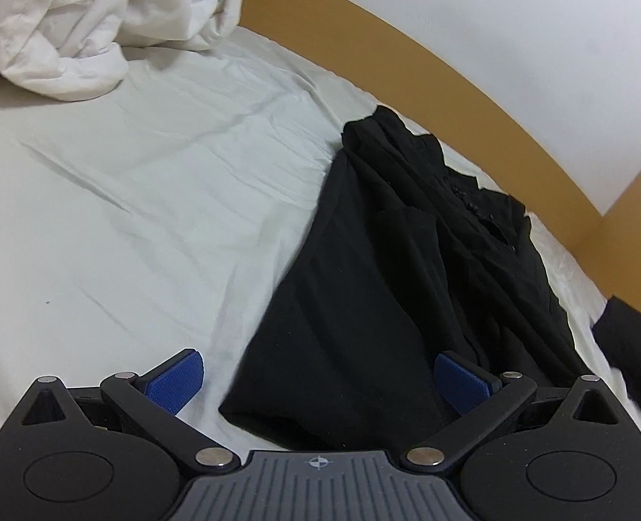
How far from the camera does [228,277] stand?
0.681ft

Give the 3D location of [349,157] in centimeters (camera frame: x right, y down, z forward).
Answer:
(3.6, -12.9, 43.4)

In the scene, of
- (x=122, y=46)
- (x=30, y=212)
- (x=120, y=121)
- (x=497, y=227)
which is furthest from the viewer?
(x=497, y=227)

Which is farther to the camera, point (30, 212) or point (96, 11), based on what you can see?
point (96, 11)

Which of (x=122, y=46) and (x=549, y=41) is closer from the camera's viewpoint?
(x=122, y=46)

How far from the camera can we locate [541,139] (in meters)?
0.992

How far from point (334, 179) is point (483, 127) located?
34.23 inches

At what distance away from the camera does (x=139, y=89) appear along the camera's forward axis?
30.9 cm

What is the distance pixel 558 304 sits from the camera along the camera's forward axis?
454 mm

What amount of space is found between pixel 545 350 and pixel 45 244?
0.396 metres

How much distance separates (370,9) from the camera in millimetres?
831

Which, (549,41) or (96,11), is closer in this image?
(96,11)

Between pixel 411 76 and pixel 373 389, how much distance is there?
0.992 m

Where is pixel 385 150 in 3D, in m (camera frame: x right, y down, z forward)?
(0.080, -0.135, 0.422)

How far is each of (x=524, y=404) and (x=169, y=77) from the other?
453 mm

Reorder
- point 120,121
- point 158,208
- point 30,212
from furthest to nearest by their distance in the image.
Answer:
point 120,121 → point 158,208 → point 30,212

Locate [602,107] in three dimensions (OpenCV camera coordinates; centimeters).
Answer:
(98.6, -53.5, 87.3)

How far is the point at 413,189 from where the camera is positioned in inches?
15.10

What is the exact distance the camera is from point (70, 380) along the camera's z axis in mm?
116

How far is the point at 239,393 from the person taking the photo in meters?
0.158

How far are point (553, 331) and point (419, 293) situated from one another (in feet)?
0.534

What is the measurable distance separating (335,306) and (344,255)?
0.058 m

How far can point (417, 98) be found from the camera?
96.8 cm
